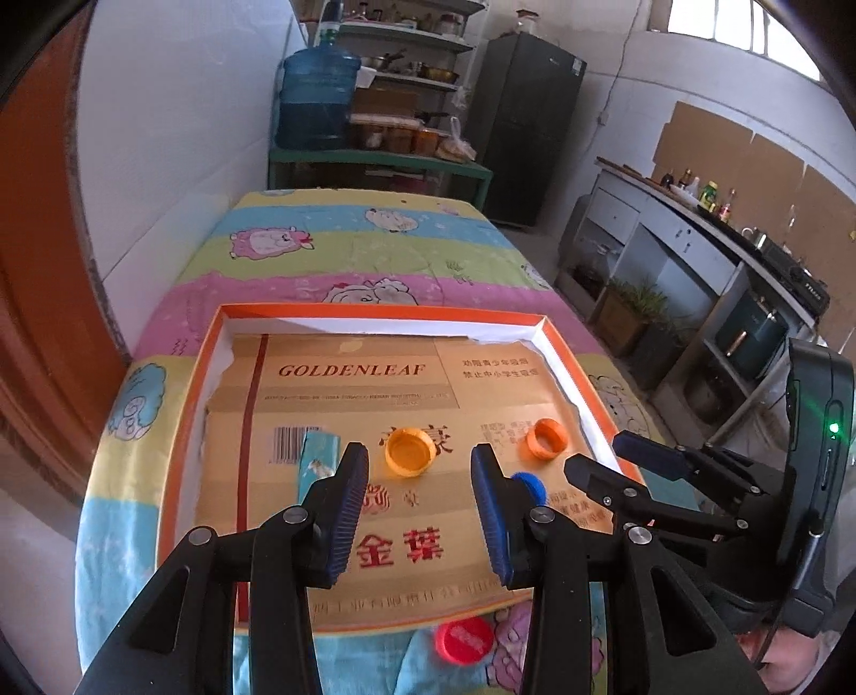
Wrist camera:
**Question:** How wide is the yellow cap seen at column 408, row 449 where the fingers would close on it? Answer in a sentence.
**Answer:** The true width of the yellow cap seen at column 408, row 449 is 1.2 inches.

**Question:** Which is closest to the camera between the orange-rimmed box and the yellow cap seen at column 408, row 449? Answer in a sentence.
**Answer:** Between the orange-rimmed box and the yellow cap seen at column 408, row 449, the one that comes first in depth is the orange-rimmed box.

